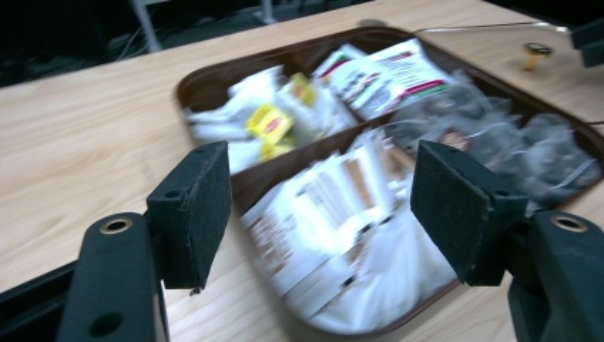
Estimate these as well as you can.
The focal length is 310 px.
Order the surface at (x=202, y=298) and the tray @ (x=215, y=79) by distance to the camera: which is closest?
That would be the surface at (x=202, y=298).
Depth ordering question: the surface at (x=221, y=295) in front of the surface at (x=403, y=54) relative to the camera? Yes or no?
Yes
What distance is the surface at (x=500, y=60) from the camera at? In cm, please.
Looks like 42.4 centimeters.
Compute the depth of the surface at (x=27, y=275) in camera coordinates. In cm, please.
Estimated at 20.9 centimeters.
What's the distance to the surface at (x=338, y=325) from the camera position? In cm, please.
The camera is 15.9 centimeters from the surface at (x=338, y=325).
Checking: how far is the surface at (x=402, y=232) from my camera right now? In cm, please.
It's roughly 17.2 centimeters from the lens.
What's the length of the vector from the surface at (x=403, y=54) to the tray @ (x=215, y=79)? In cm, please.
It comes to 19.2 centimeters.
